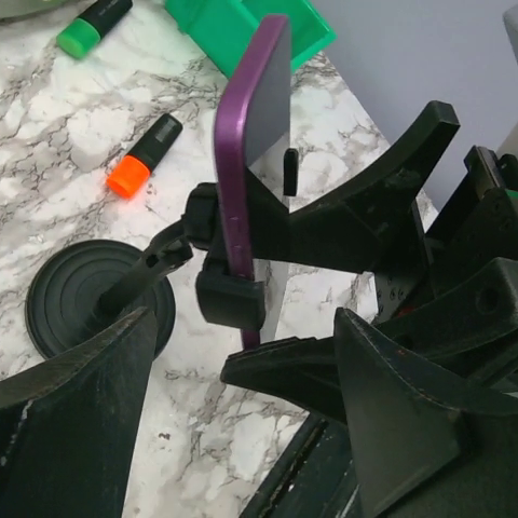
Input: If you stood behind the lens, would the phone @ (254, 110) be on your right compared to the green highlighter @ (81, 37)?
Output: Yes
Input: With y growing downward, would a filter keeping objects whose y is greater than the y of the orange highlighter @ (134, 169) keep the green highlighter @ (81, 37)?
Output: No
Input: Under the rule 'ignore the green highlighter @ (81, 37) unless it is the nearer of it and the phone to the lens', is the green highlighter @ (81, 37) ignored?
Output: Yes
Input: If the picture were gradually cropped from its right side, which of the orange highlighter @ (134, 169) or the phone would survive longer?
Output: The orange highlighter
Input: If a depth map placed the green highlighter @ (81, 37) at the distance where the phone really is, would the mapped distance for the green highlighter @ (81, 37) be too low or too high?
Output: Too low
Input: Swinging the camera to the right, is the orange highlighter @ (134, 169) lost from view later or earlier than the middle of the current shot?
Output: Earlier
